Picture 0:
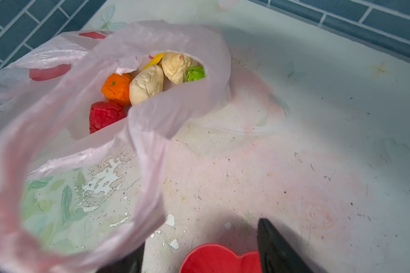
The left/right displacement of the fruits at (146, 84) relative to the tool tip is 3.4 in left.
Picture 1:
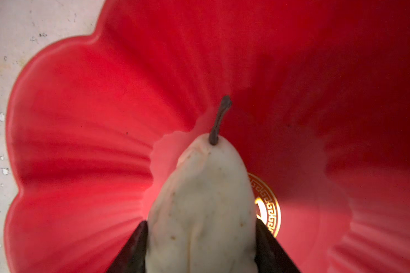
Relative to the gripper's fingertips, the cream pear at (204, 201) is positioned 0.1 in right, 1.0 in up and 0.2 in back.
